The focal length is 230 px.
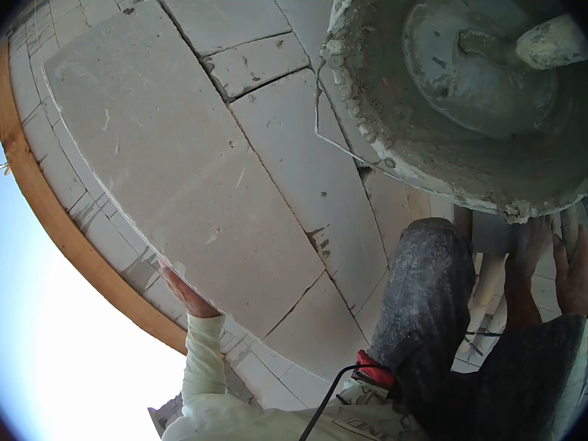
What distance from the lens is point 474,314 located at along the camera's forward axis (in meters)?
0.495

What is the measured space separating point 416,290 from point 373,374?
0.224m

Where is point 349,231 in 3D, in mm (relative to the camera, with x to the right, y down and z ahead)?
(122, 24, 490)

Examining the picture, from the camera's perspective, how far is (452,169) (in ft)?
0.544

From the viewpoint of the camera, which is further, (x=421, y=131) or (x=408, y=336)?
(x=408, y=336)

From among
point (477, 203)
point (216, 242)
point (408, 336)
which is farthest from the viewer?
point (216, 242)

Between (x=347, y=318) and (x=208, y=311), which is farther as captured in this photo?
(x=347, y=318)

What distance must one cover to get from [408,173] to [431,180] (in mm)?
23

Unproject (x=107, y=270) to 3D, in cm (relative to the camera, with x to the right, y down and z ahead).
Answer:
(-94.0, 25.0, 82.4)

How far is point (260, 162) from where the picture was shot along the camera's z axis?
326 mm

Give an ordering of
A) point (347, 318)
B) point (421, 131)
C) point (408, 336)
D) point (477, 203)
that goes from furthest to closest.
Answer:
point (347, 318) > point (408, 336) > point (421, 131) > point (477, 203)

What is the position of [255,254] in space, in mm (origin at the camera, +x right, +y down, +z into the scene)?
(-59, 53, 343)

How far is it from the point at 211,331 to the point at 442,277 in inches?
13.66

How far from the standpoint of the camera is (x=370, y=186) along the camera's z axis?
1.701 ft

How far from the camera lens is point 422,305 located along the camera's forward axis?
230 mm

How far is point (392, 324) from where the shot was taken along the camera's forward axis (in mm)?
280

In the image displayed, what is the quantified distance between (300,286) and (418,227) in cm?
24.4

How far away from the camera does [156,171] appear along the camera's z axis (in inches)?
9.23

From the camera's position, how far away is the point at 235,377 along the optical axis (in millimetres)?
1175

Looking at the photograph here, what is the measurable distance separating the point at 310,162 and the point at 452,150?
0.829 feet

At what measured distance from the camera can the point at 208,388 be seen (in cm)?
29.7

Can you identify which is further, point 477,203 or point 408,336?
point 408,336

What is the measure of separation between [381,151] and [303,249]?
25.7cm
